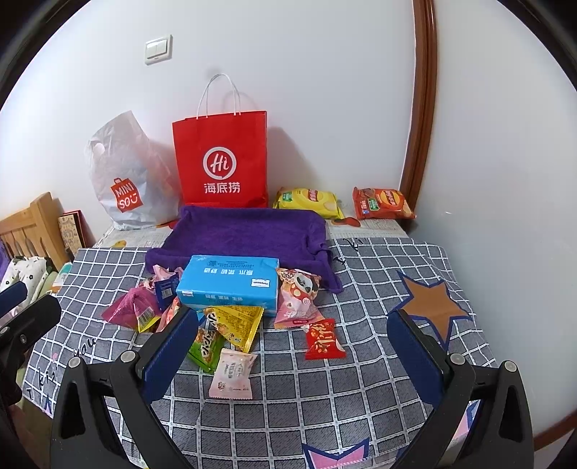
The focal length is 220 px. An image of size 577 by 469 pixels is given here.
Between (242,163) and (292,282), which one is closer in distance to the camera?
(292,282)

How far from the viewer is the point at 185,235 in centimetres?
48.2

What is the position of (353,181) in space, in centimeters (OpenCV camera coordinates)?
(21.0, -17.4, 68.7)

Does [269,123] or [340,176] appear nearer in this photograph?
[269,123]

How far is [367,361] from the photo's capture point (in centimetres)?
25.8

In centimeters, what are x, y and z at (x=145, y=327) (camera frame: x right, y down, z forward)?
(-21.1, 13.3, 25.6)

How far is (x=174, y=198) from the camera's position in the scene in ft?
1.832

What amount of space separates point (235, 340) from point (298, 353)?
3.51 inches

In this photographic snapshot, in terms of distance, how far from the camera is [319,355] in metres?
0.267

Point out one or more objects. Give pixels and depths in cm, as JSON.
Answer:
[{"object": "green packet", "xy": [205, 348], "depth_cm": 25.2}, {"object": "red packet", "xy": [323, 339], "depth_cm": 27.7}, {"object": "pale pink packet", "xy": [232, 374], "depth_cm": 22.7}, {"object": "yellow triangular packet", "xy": [236, 323], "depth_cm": 28.3}, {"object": "checked cloth", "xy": [324, 415], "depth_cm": 20.2}, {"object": "blue tissue box", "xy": [228, 284], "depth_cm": 31.3}]

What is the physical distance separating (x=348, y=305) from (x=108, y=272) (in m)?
0.512

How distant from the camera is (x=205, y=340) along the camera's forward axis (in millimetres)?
258

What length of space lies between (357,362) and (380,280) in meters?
0.189

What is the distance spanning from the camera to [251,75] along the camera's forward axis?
49.1cm

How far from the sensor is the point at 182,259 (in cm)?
38.4

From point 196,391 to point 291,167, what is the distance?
23.83 inches

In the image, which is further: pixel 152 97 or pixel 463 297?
pixel 152 97

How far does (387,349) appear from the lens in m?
0.270
